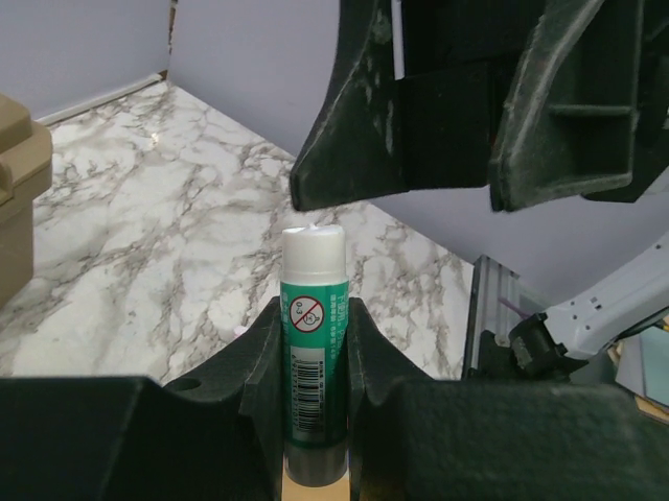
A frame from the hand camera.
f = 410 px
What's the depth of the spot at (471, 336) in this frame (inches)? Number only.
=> 26.6
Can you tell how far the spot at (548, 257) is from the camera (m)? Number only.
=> 0.802
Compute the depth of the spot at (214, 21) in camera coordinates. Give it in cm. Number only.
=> 74.5
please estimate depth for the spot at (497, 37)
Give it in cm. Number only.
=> 15.2
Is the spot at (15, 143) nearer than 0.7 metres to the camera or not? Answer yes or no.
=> Yes
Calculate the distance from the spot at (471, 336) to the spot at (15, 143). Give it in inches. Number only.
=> 25.0
